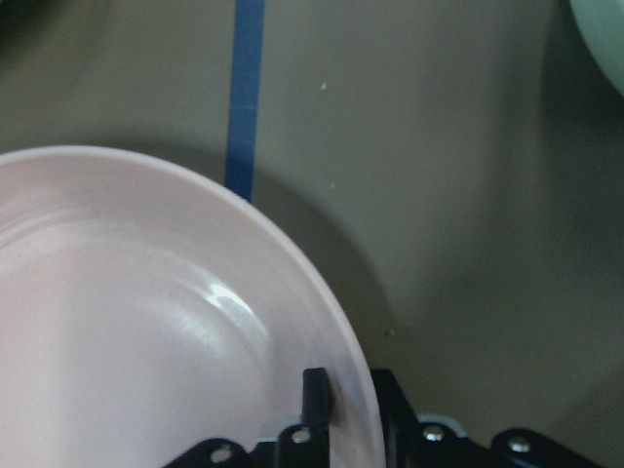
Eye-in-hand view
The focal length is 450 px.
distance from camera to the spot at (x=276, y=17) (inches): 6.6
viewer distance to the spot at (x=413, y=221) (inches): 6.6
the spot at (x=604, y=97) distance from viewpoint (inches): 6.3
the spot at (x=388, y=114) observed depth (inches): 6.6
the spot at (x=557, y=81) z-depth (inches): 6.3
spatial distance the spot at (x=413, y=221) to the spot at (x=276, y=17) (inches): 3.6
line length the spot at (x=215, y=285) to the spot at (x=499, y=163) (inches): 4.5
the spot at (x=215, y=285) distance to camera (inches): 6.6
